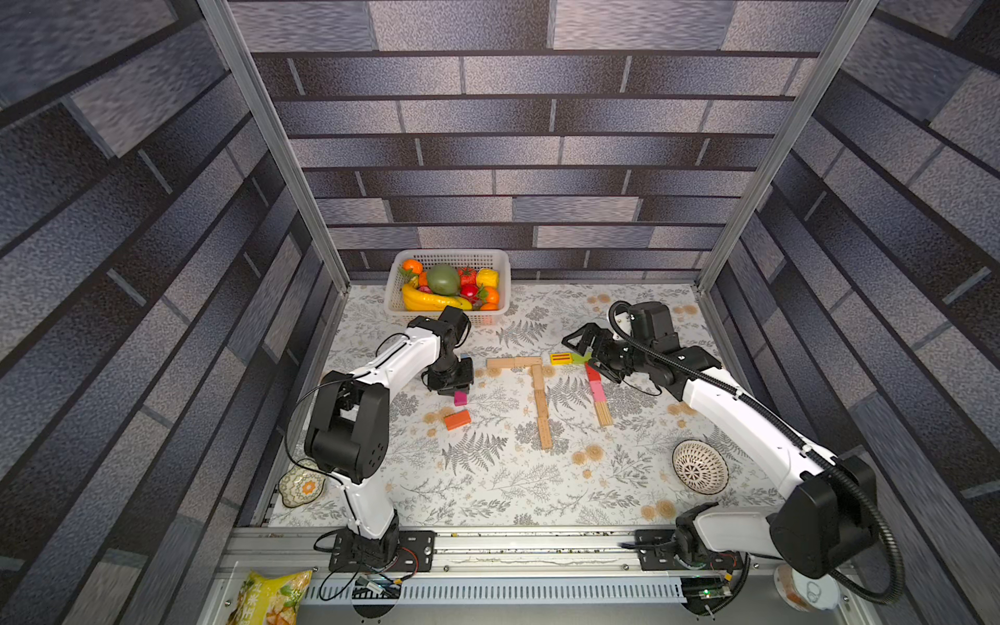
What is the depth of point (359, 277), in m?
1.26
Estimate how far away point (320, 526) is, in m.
0.79
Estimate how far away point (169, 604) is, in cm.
62.9
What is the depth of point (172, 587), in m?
0.64
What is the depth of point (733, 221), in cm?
106.8
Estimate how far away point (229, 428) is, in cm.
76.1
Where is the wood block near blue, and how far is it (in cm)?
(537, 371), 101.7 cm
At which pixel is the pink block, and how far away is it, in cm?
(598, 394), 97.4 cm
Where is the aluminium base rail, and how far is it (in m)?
(588, 575), 0.734 m
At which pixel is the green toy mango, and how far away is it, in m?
(444, 279), 1.103 m
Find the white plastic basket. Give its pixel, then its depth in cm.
(499, 259), 117.1 cm
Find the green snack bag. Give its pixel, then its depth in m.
(262, 600), 0.673 m
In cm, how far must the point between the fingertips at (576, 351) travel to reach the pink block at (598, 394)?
21.7
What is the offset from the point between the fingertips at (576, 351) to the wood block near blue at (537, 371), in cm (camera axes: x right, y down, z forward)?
-6.6, 7.2, 19.9
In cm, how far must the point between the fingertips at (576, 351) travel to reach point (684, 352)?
25.7
